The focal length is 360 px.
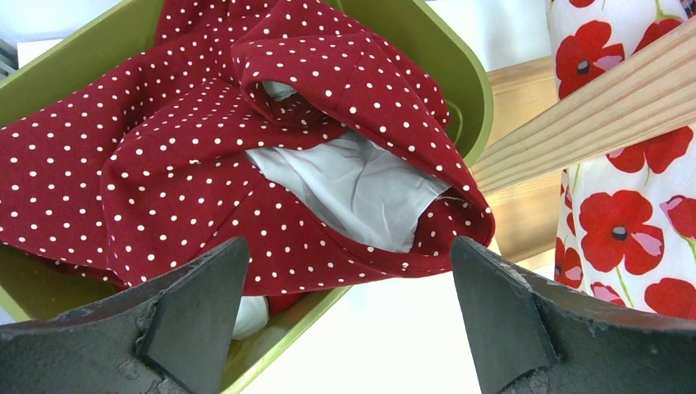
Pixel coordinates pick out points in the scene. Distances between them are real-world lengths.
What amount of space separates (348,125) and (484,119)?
15.6cm

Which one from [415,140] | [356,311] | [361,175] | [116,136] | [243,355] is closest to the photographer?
[415,140]

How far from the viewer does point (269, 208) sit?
0.190 meters

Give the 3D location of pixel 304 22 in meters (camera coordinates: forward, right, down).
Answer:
(0.224, -0.031, -0.111)

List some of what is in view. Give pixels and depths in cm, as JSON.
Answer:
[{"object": "poppy-print skirt", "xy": [625, 222], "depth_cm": 25.7}, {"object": "green bin", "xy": [468, 81], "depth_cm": 30.1}]

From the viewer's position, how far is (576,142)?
9.78 inches

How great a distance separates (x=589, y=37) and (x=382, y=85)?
0.149 meters

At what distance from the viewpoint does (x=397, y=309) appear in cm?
41.8

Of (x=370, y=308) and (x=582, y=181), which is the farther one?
(x=370, y=308)

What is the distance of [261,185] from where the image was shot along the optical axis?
19.0 cm

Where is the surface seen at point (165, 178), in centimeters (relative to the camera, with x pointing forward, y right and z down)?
(20.0, -10.7, -1.1)

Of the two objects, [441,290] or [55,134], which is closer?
[55,134]

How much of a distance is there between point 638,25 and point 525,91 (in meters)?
0.267

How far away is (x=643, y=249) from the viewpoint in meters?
0.248

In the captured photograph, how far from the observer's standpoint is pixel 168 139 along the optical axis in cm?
19.2

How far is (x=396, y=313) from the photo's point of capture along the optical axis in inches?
16.42

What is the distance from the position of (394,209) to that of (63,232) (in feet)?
0.676

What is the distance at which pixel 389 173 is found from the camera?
0.206 meters
